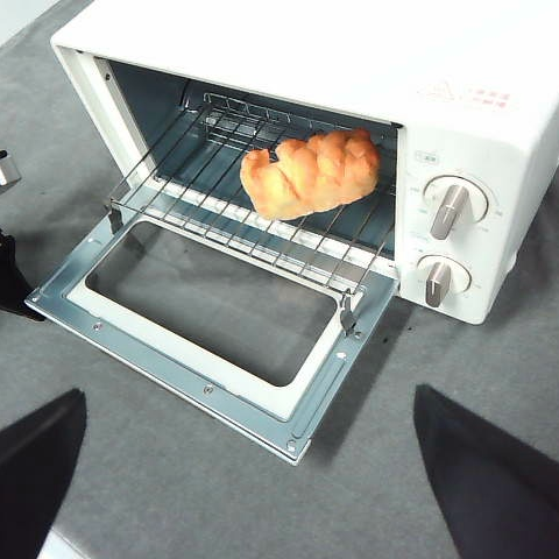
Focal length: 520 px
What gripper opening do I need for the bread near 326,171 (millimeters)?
My estimate is 57 millimeters.
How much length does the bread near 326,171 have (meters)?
That's around 0.107 meters.
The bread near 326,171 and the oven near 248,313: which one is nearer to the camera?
The bread is the nearer one.
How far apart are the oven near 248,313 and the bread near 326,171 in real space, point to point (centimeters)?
~15.0 centimeters
